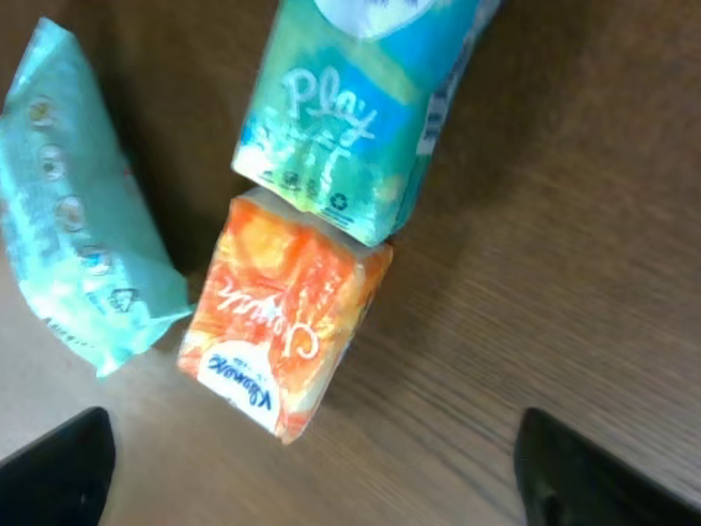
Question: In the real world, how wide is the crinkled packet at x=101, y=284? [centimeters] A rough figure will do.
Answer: ~6 centimetres.

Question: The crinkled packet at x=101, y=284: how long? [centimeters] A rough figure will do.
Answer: ~11 centimetres.

